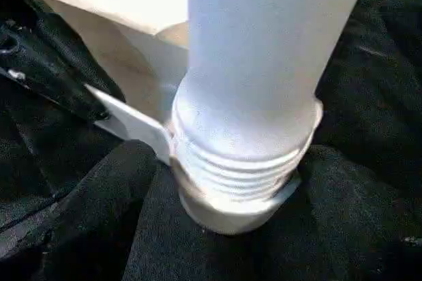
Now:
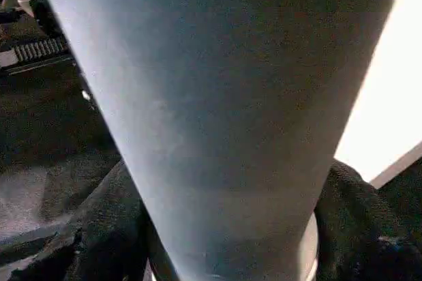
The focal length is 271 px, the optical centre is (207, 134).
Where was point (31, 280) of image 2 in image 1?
on the gripper
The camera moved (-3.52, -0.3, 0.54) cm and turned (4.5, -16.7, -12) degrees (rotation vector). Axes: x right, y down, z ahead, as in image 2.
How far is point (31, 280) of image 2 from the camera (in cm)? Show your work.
In image 1: it moves with the camera, so can't triangulate
Estimated depth ≈ 5.1 cm
